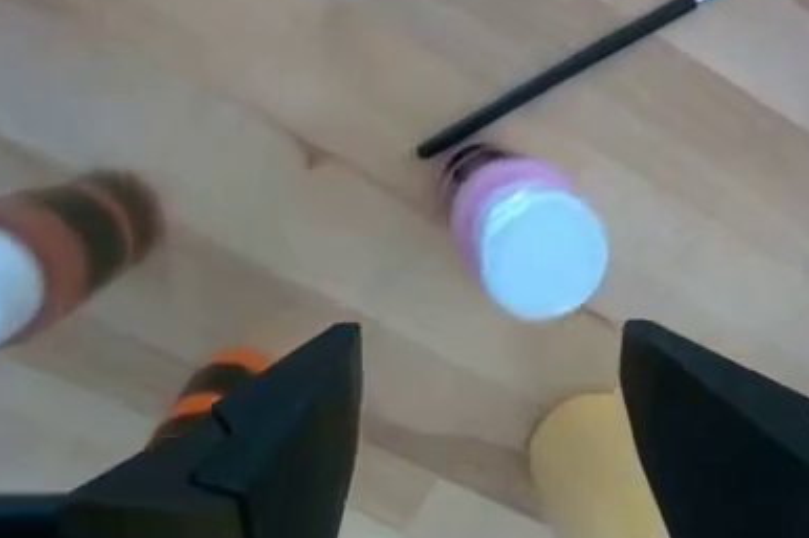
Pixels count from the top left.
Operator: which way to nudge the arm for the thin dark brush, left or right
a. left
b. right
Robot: b
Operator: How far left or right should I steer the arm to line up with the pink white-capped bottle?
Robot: Right: 0.8 cm
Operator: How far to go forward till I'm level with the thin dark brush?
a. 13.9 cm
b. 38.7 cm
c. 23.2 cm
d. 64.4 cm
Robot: a
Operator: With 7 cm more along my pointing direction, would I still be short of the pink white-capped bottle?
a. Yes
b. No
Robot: b
